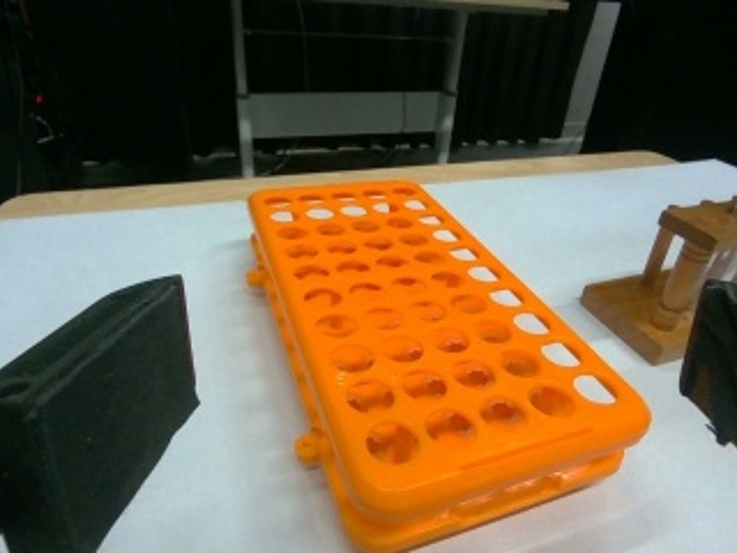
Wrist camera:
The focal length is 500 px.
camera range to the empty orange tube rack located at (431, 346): 21.8 centimeters
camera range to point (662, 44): 128.5 centimeters
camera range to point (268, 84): 193.6 centimeters
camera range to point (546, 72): 243.4 centimeters
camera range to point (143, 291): 8.1 centimeters
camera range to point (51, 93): 178.0 centimeters
